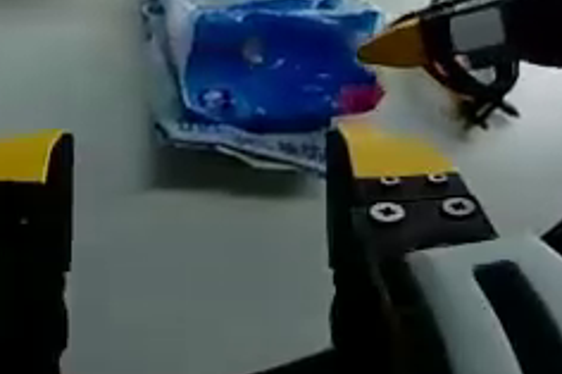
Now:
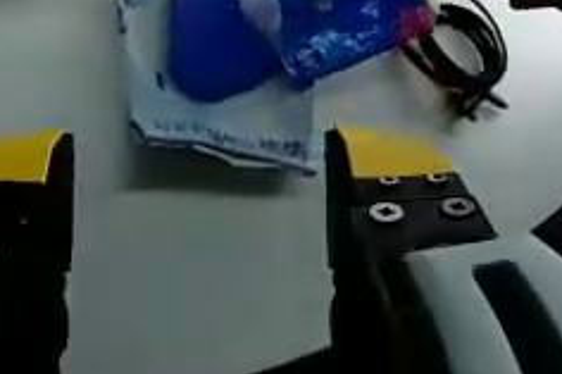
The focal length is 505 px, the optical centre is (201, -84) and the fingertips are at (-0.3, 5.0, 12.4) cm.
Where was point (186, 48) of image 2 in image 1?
[209, 54]
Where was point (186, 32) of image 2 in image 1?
[209, 38]
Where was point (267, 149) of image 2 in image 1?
[286, 152]
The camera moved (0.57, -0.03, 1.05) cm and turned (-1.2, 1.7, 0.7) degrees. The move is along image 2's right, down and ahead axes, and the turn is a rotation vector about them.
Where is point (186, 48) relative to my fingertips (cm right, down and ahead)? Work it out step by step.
In image 1: (209, 54)
Lens distortion: small
Corrected for the turn = (209, 54) rotated by (1.2, -1.7, -0.7) degrees = (196, 43)
Shift in x = 196 − 186 = 10 px
Pixels from centre = 196 − 201 = -5 px
Depth = (focal length × move right − pixels from centre × move ahead) / shift = (505 × 0.57 − (-5) × 1.05) / 10 = (287.85 − (-5.25)) / 10 = 293.1 / 10 = 29.3 cm
Right of the camera ≈ -0.8 cm
Down from the camera ≈ 7.9 cm
From the fingertips = (right, down, depth) − fingertips = (-0.8, 7.9, 29.3) − (-0.3, 5.0, 12.4) = (-0.5, 2.9, 16.9) cm
If I closed now, would that point be between the fingertips? no
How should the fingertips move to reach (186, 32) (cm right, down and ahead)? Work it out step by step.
In image 1: (209, 38)
Lens distortion: small
Corrected for the turn = (209, 38) rotated by (1.2, -1.7, -0.7) degrees = (195, 27)
Shift in x = 195 − 186 = 9 px, too small to triangulate
Depth ≈ 30.7 cm
Right of the camera = (x − centre x) × depth / focal length = (186 − 201) × 30.7 / 505 = -0.9 cm
Down from the camera = (y − centre y) × depth / focal length = (32 − (-84)) × 30.7 / 505 = 7.1 cm
From the fingertips = (right, down, depth) − fingertips = (-0.9, 7.1, 30.7) − (-0.3, 5.0, 12.4) = (-0.6, 2.1, 18.3) cm
If I closed now, would that point be between the fingertips? no
